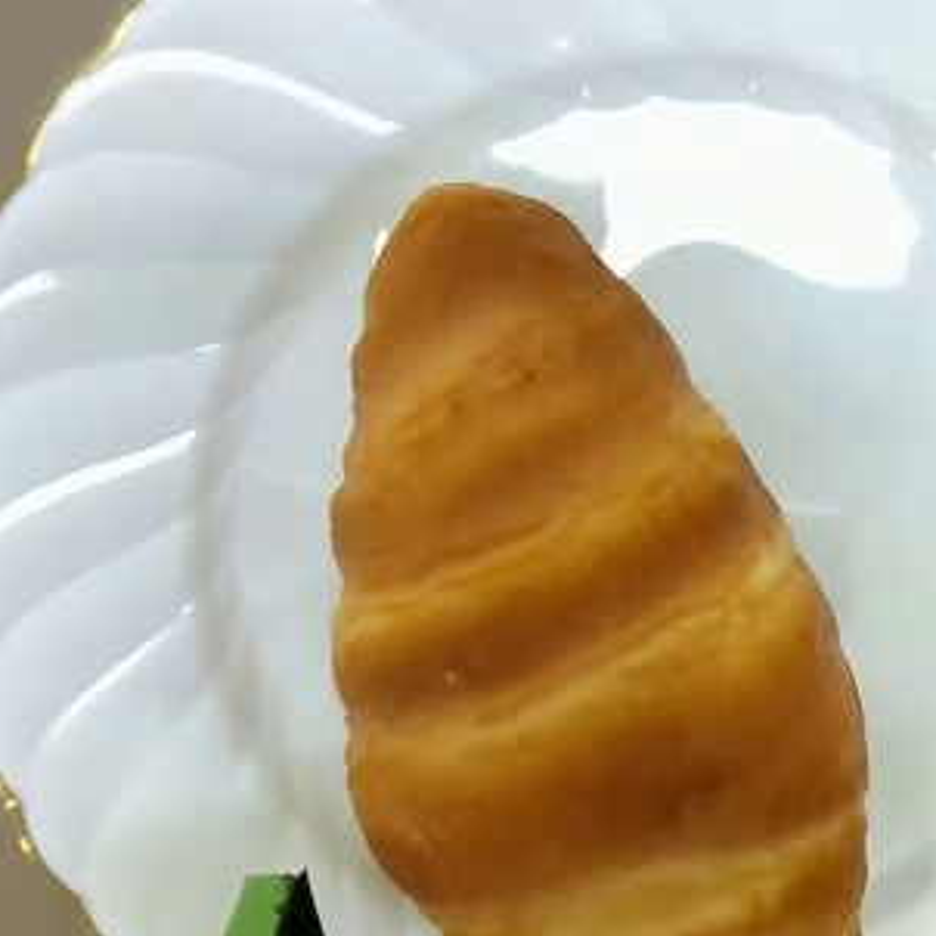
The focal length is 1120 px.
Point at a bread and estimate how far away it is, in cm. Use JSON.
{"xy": [593, 680], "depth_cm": 12.9}
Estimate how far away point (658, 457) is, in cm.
13.4
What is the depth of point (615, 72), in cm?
14.2
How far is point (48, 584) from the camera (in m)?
0.155
